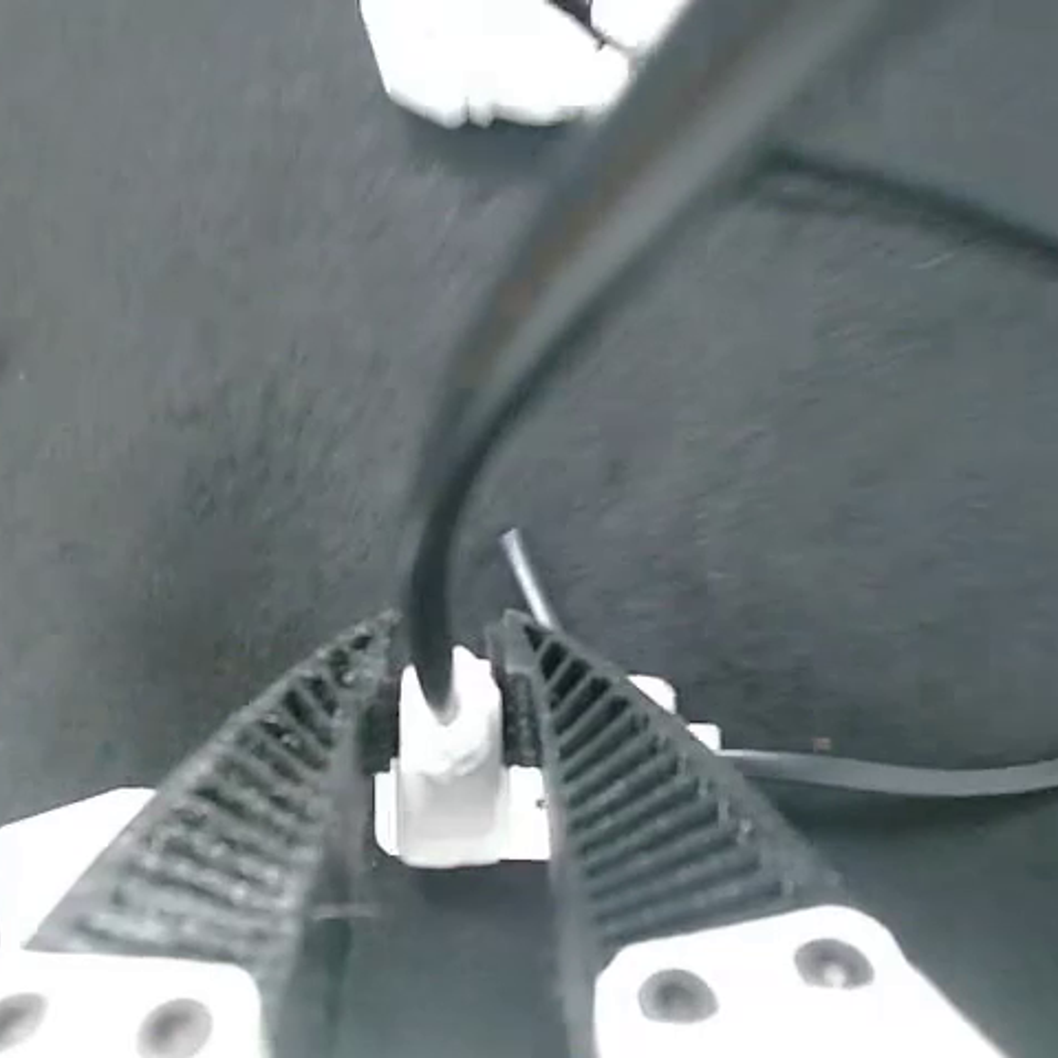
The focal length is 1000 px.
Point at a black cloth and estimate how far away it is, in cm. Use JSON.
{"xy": [93, 331], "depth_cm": 22.1}
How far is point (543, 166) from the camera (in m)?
0.214
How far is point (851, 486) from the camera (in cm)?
18.8
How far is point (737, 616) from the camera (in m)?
0.185
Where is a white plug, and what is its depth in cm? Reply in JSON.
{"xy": [446, 739], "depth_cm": 11.9}
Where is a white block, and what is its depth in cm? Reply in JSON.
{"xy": [459, 823], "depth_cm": 12.4}
